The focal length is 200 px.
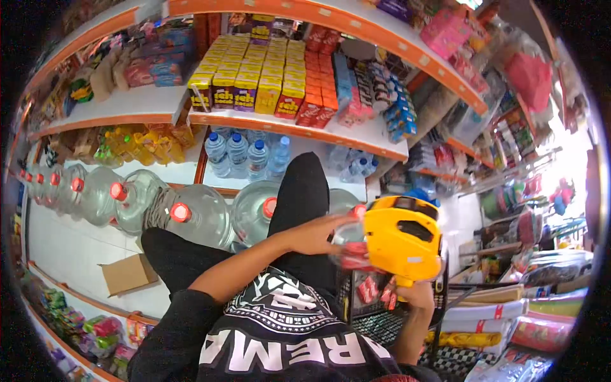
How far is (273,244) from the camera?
1.120 feet

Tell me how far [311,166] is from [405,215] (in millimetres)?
337

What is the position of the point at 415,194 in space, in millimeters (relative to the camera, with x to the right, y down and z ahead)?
(745, 2, 1142)

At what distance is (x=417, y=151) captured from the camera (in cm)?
92.1

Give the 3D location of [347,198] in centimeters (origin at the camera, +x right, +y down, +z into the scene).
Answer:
(19.7, 2.1, 86.6)

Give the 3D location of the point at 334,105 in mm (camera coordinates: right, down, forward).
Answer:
(94, -263, 535)

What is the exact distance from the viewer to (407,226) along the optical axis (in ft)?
0.823

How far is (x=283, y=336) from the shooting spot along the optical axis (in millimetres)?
202

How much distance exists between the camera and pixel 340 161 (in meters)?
1.005

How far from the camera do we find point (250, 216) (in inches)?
27.78

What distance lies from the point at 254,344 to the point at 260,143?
0.596 metres

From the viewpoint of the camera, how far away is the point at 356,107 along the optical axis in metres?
0.612

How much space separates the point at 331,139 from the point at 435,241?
0.514m

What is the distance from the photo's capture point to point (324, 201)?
0.533 meters

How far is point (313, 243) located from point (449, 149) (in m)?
1.225

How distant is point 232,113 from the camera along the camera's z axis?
0.593m

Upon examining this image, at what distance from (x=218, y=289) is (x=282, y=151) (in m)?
0.572

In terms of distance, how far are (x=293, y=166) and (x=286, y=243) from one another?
251 mm
